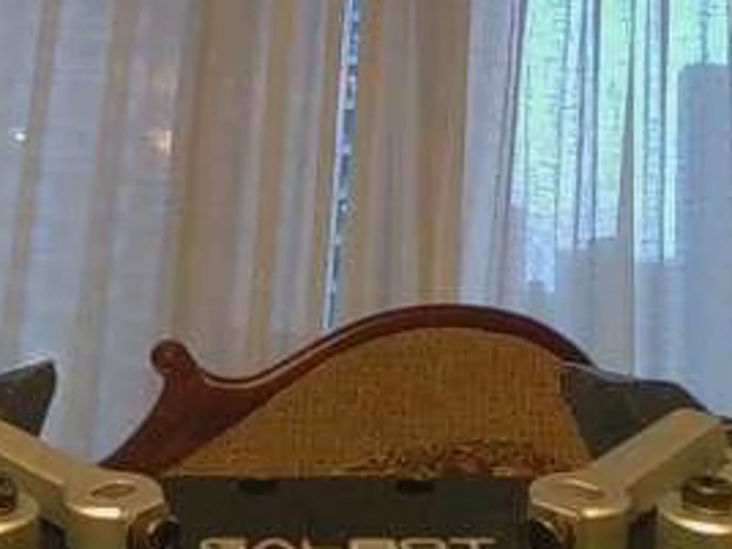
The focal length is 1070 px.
Pixel x=83, y=364 or pixel x=167, y=452, farther from camera? -> pixel x=83, y=364
Tell me the distance between the camera and pixel x=651, y=219. -> approximately 8.6 feet
Could you estimate how far pixel x=604, y=135 is from the camera? -> approximately 8.6 feet
camera to pixel x=198, y=61 distance pls -> approximately 8.3 feet
distance camera pixel x=47, y=110 -> approximately 8.1 feet
At what distance from the camera does pixel x=176, y=132 appear? -> approximately 8.2 feet
What's the straight distance from pixel x=167, y=452 over to pixel x=83, y=364? -> approximately 2.2 feet
